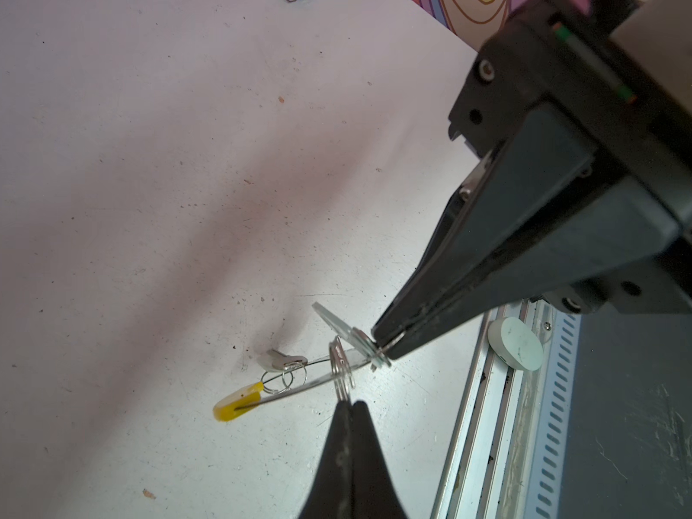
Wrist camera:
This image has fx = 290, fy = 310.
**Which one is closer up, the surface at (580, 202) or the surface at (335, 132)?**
the surface at (580, 202)

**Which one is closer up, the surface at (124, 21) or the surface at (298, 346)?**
the surface at (298, 346)

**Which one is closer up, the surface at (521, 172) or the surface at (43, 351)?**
the surface at (521, 172)

